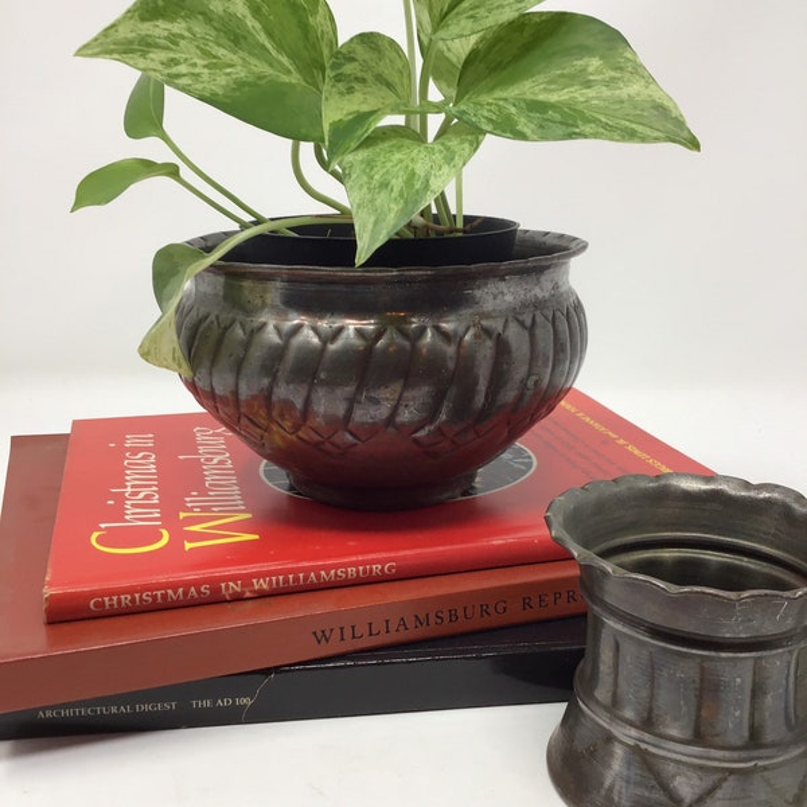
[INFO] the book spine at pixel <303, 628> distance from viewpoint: 61 centimeters.
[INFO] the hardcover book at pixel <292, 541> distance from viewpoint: 65 centimeters.
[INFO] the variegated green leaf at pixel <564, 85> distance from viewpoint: 57 centimeters.
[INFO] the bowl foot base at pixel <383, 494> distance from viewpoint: 67 centimeters.
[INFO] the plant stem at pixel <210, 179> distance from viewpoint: 66 centimeters.
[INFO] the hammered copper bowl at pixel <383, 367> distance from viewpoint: 61 centimeters.
